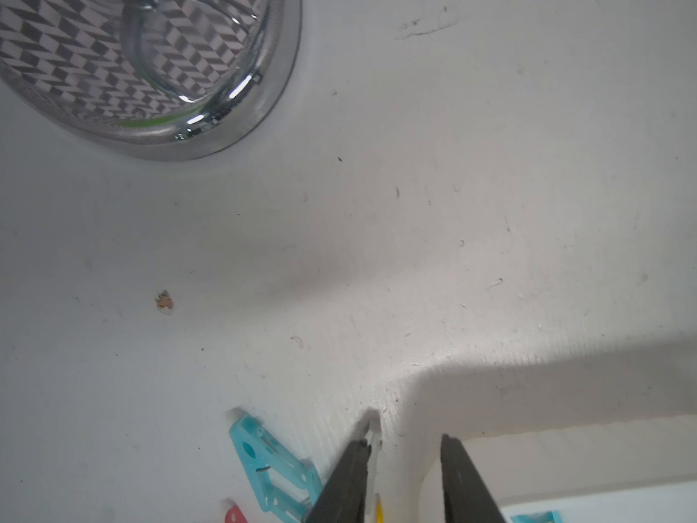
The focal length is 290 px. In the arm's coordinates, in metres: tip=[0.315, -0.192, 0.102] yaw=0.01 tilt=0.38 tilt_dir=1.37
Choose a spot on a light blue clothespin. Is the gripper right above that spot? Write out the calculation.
Light blue clothespin: pixel (261, 453)
Spot straight below the gripper: (370, 345)
Error right in the picture: about -0.067 m
Error up in the picture: about -0.058 m
Picture right, in the arm's axes = (cos(yaw), sin(yaw)) = (cos(0.01), sin(0.01)) = (1.000, 0.010)
Picture up, in the arm's axes = (-sin(yaw), cos(yaw)) = (-0.010, 1.000)
Move = error right * picture right + error up * picture up = -0.067 * (1.000, 0.010) + (-0.058) * (-0.010, 1.000) = (-0.066, -0.059) m
Goal = tip + move = (0.315, -0.192) + (-0.066, -0.059) = (0.249, -0.251) m
Length of the move = sqrt((-0.066)^2 + (-0.059)^2) = 0.089 m
Lined up (within 0.02 m)? 0.089 >= 0.02, so no
